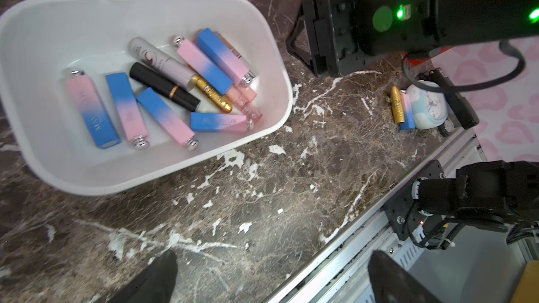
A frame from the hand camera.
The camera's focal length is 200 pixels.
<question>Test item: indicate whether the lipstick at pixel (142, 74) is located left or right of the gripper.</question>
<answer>left</answer>
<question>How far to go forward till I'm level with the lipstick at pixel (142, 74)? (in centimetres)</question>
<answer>about 17.7cm</answer>
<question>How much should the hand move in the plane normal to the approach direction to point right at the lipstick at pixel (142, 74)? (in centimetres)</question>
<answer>left 14.8cm, up 5.2cm</answer>
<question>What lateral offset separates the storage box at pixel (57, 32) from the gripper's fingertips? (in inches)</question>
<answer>left 7.9in</answer>
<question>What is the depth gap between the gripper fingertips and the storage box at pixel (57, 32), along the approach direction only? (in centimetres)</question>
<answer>about 15.1cm</answer>
